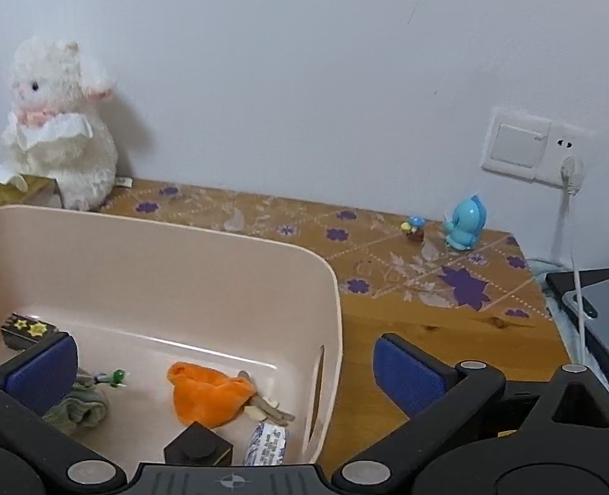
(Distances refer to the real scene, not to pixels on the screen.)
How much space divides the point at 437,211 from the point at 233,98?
0.328 m

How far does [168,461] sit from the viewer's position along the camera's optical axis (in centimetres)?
26.0

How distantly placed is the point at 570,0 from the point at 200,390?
63.0 cm

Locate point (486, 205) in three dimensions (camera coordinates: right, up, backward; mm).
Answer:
(269, 59, -647)

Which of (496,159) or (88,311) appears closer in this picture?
(88,311)

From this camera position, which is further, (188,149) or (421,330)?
(188,149)

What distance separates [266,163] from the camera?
0.637 metres

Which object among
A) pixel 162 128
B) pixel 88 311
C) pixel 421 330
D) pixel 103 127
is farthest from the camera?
pixel 162 128

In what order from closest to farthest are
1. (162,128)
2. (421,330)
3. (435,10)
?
(421,330)
(435,10)
(162,128)

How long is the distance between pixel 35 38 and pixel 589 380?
2.054ft

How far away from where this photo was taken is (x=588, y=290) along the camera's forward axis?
60.1 centimetres

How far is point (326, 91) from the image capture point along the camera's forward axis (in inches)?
22.82

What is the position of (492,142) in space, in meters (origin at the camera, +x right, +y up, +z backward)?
(0.262, 0.139, -0.595)

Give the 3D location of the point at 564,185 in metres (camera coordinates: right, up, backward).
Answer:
(0.391, 0.087, -0.612)

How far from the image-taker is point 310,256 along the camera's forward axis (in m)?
0.332

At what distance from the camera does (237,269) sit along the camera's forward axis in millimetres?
350

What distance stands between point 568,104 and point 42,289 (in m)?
0.678

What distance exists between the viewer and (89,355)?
0.361 meters

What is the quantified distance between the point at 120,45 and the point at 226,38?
150mm

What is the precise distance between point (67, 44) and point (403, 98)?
1.421 ft

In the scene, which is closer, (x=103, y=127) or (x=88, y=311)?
(x=88, y=311)

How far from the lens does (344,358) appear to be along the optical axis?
0.415 metres

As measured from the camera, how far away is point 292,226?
1.955 ft
